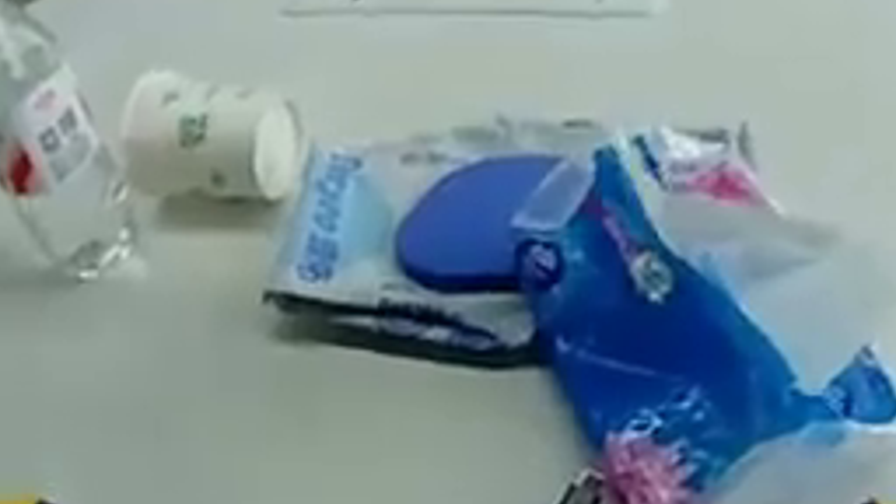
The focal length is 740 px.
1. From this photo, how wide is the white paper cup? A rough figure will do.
58 mm
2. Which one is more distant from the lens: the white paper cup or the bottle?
The white paper cup
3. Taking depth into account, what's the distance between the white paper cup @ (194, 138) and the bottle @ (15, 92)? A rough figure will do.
98 mm
